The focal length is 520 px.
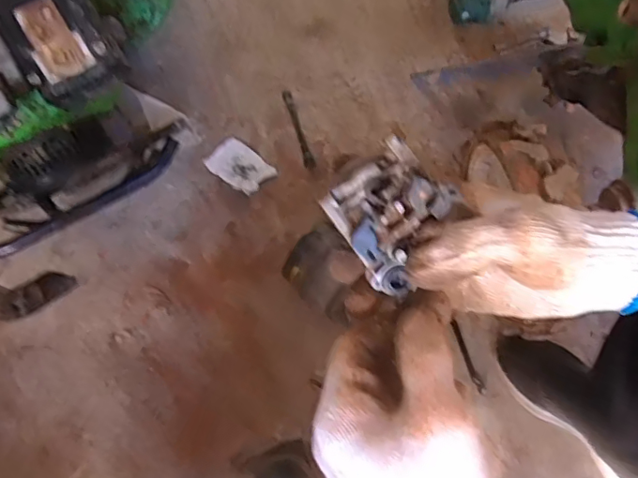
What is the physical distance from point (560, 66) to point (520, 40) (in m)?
0.294

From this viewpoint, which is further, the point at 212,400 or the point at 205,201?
the point at 205,201

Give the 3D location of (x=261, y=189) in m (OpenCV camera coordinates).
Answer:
(-0.110, -0.095, 1.012)

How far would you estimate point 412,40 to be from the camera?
1.170 m

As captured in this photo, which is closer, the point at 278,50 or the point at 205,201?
the point at 205,201

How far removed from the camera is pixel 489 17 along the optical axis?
1.159 meters

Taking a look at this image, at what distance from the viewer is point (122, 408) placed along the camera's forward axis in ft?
2.757

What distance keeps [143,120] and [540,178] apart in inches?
33.30

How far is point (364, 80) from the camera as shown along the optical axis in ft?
3.693

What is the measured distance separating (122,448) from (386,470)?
68.6cm

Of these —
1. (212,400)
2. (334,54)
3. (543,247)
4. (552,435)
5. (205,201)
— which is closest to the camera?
(543,247)

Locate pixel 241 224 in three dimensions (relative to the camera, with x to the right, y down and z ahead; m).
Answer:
(-0.144, -0.028, 0.993)

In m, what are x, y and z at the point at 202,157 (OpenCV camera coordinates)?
(-0.232, -0.163, 1.062)

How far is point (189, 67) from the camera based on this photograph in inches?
46.64

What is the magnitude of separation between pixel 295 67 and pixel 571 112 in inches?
22.96

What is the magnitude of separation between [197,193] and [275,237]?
18.6 cm

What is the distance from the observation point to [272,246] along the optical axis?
96.1 centimetres

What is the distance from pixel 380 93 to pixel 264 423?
2.309ft

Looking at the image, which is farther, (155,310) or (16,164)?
(155,310)

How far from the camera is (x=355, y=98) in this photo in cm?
110.6

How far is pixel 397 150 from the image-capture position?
27.2 cm

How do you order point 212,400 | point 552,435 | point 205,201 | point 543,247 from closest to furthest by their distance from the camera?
point 543,247 < point 552,435 < point 212,400 < point 205,201

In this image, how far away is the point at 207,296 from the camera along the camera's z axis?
92.3 centimetres
